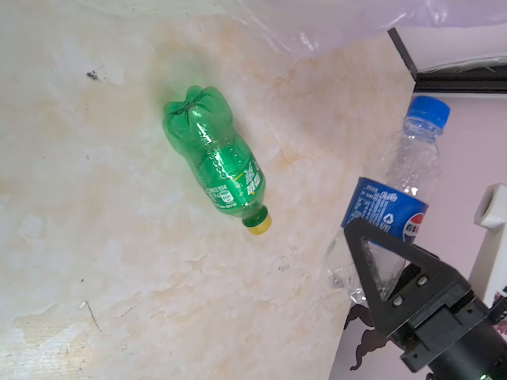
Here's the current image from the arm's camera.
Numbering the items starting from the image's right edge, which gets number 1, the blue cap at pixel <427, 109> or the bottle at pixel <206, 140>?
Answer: the blue cap
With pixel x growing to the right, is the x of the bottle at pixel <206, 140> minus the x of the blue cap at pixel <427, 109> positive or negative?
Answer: negative
